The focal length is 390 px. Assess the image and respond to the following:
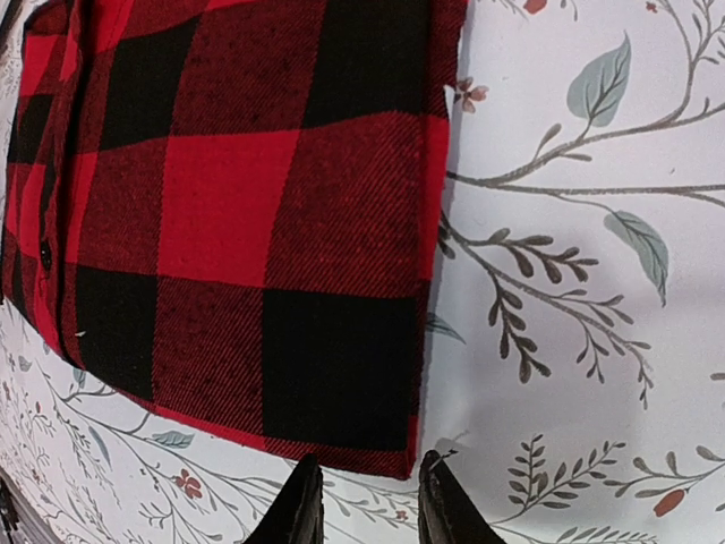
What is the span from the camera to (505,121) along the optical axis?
3.62 inches

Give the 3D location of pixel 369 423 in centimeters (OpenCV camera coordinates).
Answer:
(0.1, 3.7, 8.9)

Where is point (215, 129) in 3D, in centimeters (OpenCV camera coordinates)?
(-4.0, -3.8, 9.4)

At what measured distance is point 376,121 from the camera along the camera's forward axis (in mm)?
82

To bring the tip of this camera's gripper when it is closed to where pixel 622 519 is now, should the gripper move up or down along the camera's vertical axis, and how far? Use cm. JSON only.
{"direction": "down", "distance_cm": 2.2}

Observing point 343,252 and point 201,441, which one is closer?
point 343,252

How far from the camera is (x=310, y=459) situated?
0.284 feet

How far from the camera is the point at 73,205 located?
0.110 metres

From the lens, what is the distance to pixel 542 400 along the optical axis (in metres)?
0.090

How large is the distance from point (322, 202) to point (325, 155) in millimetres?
11

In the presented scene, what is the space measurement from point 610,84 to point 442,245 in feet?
0.215

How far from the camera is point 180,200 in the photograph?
0.322ft

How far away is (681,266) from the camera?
77 millimetres

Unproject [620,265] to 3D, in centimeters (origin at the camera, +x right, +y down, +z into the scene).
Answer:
(6.5, -0.1, 8.3)

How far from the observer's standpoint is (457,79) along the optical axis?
0.314ft

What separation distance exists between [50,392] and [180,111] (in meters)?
0.211

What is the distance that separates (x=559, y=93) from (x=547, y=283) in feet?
0.166

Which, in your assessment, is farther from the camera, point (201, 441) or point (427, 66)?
point (201, 441)

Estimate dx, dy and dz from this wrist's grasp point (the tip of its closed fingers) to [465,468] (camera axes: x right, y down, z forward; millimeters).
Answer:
(27, 4, 4)

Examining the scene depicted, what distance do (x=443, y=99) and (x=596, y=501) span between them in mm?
118

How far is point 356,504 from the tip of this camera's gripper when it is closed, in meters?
0.029

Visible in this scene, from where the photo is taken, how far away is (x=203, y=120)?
94 mm

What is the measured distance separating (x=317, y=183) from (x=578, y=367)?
0.080 m

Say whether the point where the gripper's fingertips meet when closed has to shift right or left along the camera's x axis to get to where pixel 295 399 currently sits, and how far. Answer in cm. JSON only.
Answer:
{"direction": "left", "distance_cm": 1.9}

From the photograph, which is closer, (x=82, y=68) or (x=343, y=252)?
(x=343, y=252)
